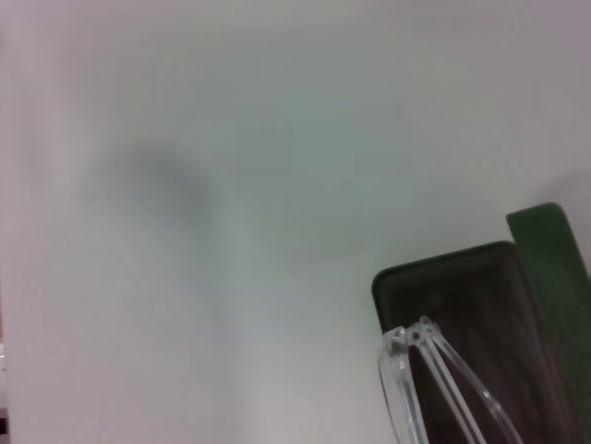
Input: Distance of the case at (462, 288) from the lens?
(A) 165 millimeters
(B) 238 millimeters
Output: (B)
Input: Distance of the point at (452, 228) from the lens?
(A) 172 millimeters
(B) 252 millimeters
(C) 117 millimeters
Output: (B)
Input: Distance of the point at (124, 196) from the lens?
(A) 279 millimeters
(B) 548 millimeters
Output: (A)
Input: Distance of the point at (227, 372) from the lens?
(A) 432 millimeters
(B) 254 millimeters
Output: (B)
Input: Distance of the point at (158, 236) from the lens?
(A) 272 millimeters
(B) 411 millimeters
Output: (A)
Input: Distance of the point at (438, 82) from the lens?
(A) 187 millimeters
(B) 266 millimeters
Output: (B)
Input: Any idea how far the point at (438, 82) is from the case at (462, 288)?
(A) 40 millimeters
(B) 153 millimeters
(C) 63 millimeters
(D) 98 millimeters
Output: (D)
